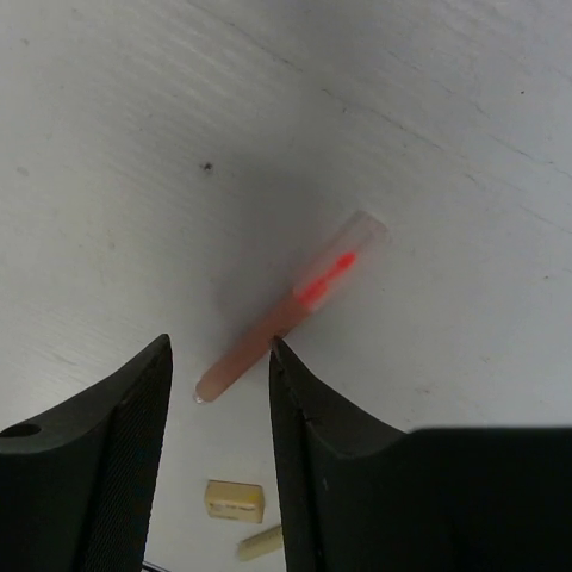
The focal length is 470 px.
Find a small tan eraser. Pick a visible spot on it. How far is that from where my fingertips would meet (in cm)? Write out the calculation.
Where the fingertips would meet: pixel (219, 345), depth ≈ 14.9 cm
Small tan eraser: pixel (235, 501), depth ≈ 26.7 cm
Forward = object depth − fingertip depth = 26.7 − 14.9 = 11.8 cm
Right of the fingertips ≈ 0.4 cm
Down from the fingertips ≈ 10.3 cm
Straight-line distance = √(forward² + right² + down²) = √(11.8² + 0.4² + 10.3²) = 15.7 cm
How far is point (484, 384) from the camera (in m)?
0.190
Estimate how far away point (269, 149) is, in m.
0.147
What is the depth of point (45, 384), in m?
0.252
